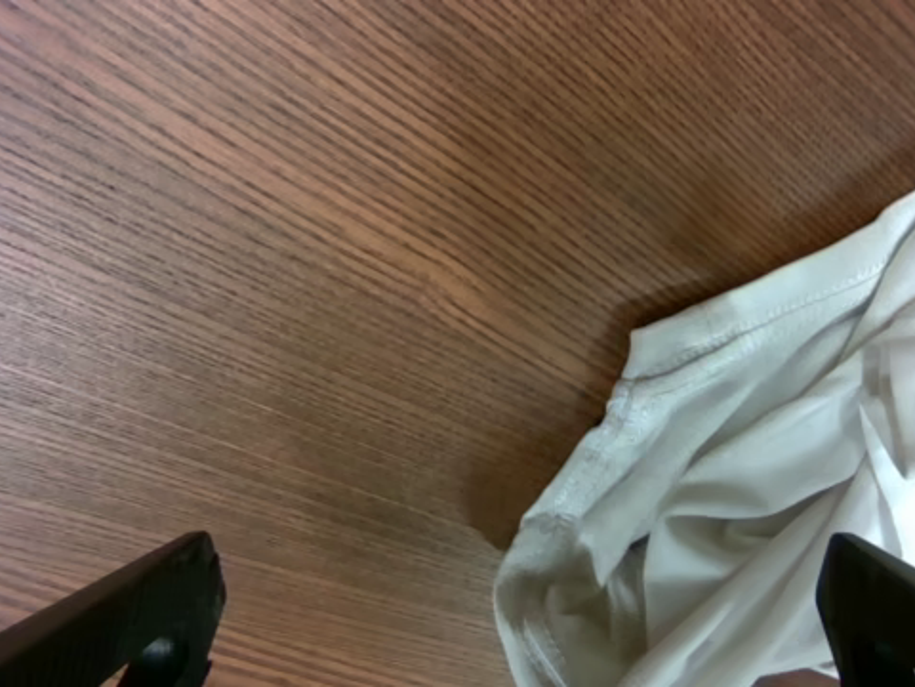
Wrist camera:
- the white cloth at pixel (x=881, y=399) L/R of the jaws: right
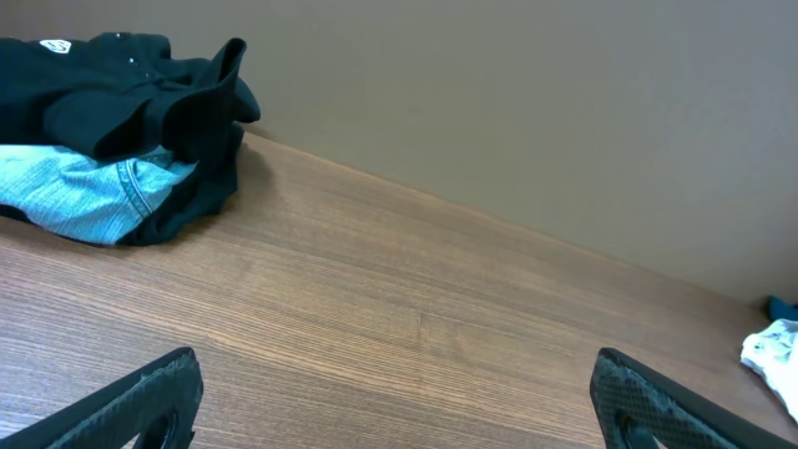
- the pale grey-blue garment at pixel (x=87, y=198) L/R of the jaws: left
